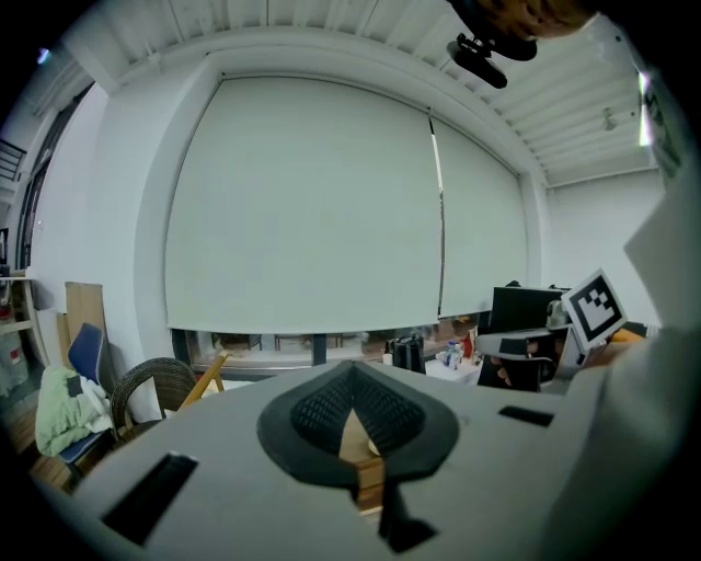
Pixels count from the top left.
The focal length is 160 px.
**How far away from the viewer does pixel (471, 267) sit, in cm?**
120.6

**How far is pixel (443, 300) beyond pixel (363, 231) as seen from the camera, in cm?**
19.7

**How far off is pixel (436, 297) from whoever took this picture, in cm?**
109.7

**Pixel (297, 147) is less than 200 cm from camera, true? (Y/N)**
Y.

